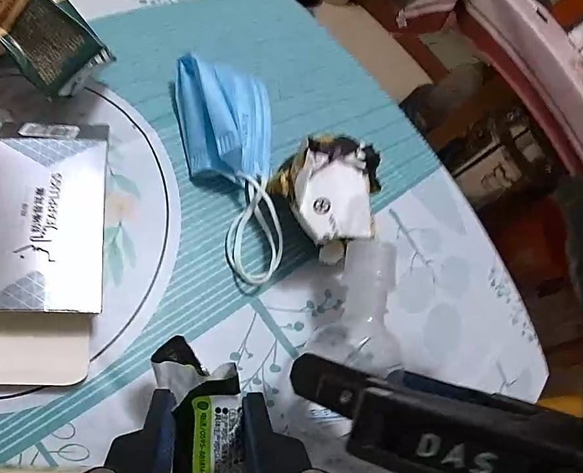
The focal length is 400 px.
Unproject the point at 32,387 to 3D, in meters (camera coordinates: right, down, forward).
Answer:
(-0.114, 0.066, 0.143)

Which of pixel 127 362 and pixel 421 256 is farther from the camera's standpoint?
pixel 421 256

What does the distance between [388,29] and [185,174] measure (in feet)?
7.23

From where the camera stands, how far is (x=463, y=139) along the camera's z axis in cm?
141.1

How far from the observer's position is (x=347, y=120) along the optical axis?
0.31m

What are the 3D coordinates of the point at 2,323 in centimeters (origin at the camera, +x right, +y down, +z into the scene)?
(-12.8, 3.6, 14.3)

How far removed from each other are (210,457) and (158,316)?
0.10 meters

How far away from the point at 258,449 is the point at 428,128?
1329 millimetres

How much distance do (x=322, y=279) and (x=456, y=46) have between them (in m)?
2.19

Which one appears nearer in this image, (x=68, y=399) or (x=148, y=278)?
(x=68, y=399)

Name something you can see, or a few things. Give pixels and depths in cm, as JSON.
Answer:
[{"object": "round table", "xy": [286, 49], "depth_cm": 32.0}, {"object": "black-and-green wrapper", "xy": [212, 453], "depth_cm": 9.8}]

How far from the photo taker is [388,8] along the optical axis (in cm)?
194.2

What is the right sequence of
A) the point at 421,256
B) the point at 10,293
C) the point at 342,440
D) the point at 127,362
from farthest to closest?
the point at 421,256 > the point at 342,440 > the point at 127,362 > the point at 10,293

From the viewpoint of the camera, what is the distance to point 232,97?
0.23 m

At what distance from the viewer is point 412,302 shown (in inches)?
10.41

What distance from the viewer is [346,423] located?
0.21 m

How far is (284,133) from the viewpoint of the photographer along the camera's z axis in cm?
27.3

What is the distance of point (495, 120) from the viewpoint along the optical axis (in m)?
1.28
